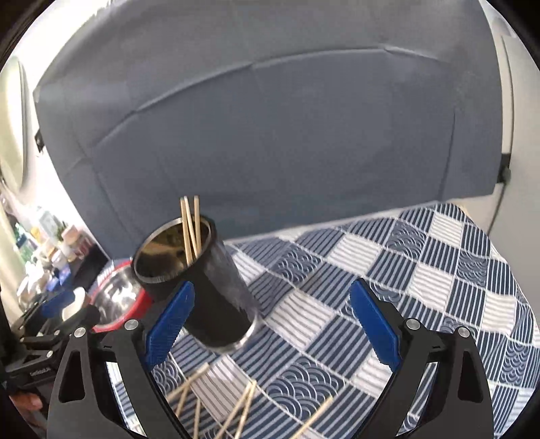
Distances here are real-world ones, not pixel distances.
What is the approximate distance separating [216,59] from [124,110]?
18.9cm

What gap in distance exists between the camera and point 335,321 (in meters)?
0.252

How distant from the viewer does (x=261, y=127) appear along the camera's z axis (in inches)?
11.68

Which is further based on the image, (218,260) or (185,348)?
(185,348)

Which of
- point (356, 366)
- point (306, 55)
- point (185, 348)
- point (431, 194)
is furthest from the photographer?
point (431, 194)

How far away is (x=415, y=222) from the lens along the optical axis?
0.337 metres

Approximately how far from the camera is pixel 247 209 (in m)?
0.392

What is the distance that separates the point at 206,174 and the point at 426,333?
1.193ft

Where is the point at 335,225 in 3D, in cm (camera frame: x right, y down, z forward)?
(13.2, 0.1, 40.0)

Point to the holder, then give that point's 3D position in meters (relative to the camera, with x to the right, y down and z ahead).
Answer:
(202, 287), at (-0.063, 0.059, 0.182)

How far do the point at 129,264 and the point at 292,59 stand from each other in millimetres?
489

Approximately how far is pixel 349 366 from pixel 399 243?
22.8cm

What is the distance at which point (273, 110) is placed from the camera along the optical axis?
0.915ft

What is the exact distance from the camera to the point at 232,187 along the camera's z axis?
0.363 m

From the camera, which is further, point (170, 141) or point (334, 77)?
point (170, 141)

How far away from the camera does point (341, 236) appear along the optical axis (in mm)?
374

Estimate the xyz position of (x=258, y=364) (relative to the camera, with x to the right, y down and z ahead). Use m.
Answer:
(-0.015, 0.182, 0.227)

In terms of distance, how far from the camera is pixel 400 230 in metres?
0.336
